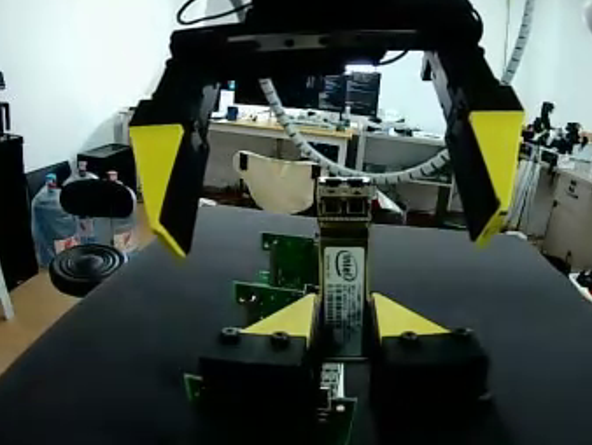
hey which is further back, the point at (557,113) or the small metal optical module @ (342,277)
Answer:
point at (557,113)
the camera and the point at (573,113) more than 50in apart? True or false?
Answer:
true
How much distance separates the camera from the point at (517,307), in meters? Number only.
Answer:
0.438
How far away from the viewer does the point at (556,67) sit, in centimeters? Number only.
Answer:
240.9
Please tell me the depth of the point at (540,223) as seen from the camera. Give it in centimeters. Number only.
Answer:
223.8
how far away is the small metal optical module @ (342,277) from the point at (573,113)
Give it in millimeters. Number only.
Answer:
3518
